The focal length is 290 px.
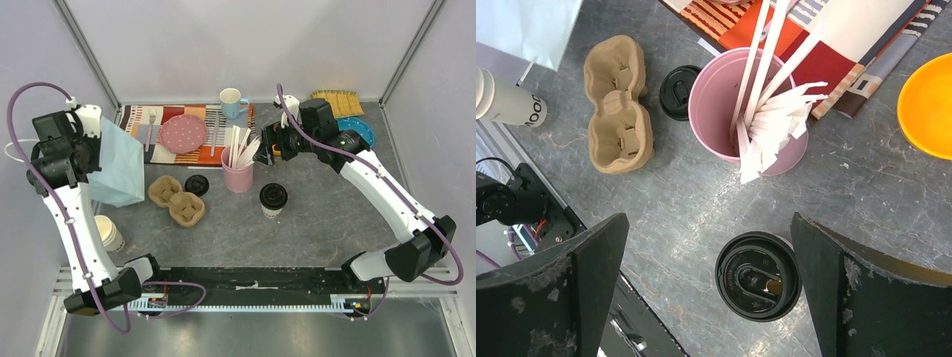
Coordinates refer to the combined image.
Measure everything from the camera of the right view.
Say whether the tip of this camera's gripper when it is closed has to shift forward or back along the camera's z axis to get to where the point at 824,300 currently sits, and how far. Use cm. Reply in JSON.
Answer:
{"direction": "back", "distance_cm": 4.3}

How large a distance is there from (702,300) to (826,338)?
1.138 ft

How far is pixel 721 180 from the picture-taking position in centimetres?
43.2

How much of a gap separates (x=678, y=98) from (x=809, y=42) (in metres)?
0.28

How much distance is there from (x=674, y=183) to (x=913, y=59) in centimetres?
36.1

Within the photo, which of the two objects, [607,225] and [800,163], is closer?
[607,225]

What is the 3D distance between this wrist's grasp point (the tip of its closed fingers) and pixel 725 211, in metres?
0.28

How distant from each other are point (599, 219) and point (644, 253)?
108mm

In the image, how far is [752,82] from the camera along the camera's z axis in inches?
11.97

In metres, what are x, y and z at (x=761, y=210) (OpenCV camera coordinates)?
(0.069, 0.044, 0.406)

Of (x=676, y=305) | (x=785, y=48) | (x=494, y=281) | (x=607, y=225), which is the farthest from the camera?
(x=676, y=305)

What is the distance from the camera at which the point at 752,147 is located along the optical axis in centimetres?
24.7

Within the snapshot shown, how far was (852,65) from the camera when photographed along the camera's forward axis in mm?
374

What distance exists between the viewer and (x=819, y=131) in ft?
1.27

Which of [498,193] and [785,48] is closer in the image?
[785,48]

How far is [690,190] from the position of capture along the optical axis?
44.9cm

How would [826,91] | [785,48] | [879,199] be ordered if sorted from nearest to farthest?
1. [879,199]
2. [826,91]
3. [785,48]

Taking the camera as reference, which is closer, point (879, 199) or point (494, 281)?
point (494, 281)

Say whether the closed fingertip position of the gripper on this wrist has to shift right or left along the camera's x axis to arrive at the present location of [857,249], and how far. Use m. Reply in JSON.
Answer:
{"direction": "right", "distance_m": 0.049}

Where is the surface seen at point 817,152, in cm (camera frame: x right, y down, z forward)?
(14.0, -3.5, 38.6)

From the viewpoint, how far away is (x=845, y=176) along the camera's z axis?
0.37 m

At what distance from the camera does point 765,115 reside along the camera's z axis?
10.95 inches

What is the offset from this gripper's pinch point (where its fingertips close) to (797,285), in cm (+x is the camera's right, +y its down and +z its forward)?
(8.2, 8.0, 12.4)

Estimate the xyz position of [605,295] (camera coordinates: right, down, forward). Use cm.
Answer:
(-4.4, 4.7, 11.8)

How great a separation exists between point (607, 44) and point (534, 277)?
1.540 ft

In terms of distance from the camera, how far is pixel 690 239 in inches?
17.39

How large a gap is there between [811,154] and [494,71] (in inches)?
27.10
